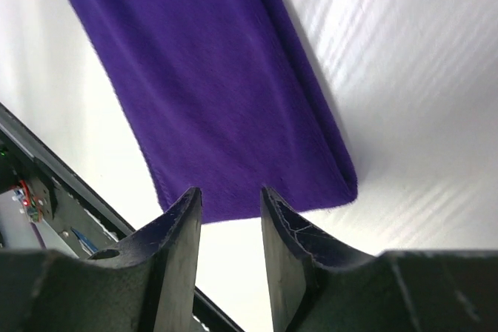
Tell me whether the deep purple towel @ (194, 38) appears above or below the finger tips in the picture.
Above

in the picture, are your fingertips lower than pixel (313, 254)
No

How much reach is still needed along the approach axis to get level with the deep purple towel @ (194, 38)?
About 0.082 m

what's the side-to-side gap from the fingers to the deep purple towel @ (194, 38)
0.020 m to the left

